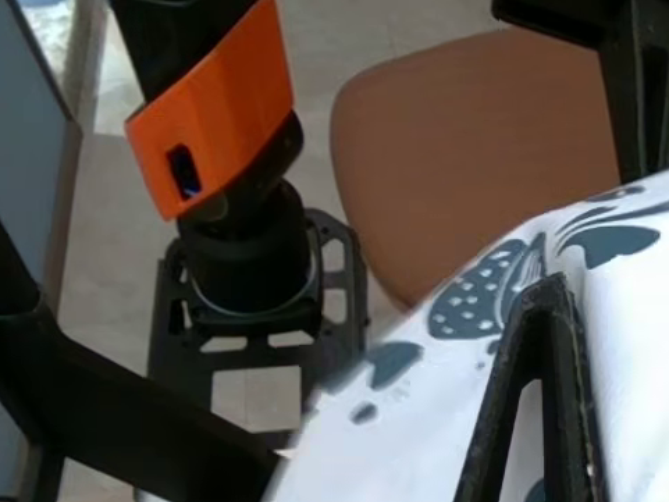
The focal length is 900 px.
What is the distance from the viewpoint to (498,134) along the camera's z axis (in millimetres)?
1040

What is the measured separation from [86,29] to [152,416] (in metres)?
1.64

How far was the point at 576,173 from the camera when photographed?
965 mm

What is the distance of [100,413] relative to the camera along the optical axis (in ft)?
0.92

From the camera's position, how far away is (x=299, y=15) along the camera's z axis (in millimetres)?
1742

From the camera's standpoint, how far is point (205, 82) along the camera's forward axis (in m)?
0.50

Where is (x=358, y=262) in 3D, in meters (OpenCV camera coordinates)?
(0.020, 0.009, 0.716)

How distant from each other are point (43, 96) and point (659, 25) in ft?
4.34

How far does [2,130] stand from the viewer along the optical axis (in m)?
1.34

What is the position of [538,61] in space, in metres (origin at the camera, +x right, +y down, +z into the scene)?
(0.253, -0.234, 1.109)

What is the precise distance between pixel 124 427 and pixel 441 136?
798 millimetres

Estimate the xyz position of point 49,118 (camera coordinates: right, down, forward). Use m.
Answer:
(-0.425, -0.197, 1.500)

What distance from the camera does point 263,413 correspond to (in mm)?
633

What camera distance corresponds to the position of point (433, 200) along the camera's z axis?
96.2 centimetres

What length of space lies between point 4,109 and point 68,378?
1176mm

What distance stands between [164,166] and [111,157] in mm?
1171

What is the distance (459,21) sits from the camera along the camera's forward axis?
1.68 metres

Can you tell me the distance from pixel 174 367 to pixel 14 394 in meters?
0.40
